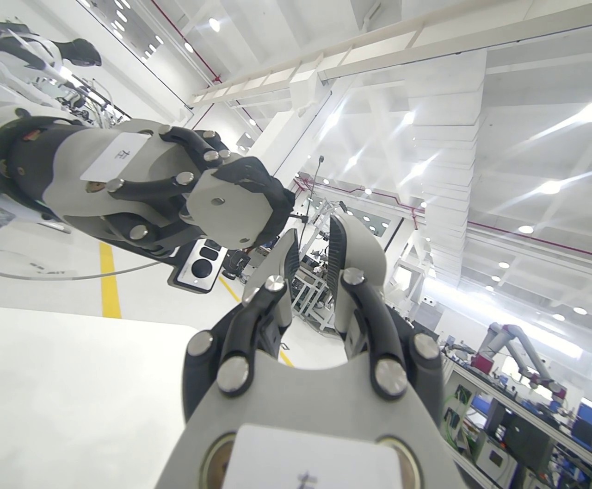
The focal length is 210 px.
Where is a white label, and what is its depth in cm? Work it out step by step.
Location: (268, 457)
Edges: (231, 456), (397, 456)
Size in the image = 397 - 231 = 166 px
Actual size ≈ 3.7 cm
Depth = focal length × actual size / size in the image = 210 × 3.7 / 166 = 4.7 cm
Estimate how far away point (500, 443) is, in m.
2.01
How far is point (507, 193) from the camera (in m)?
4.02
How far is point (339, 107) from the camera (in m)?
4.63
